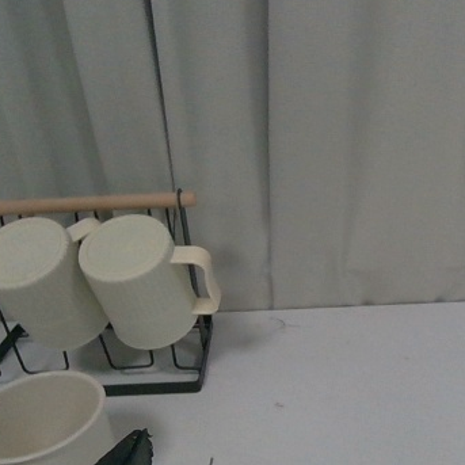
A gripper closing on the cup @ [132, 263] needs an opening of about 0.094 m.
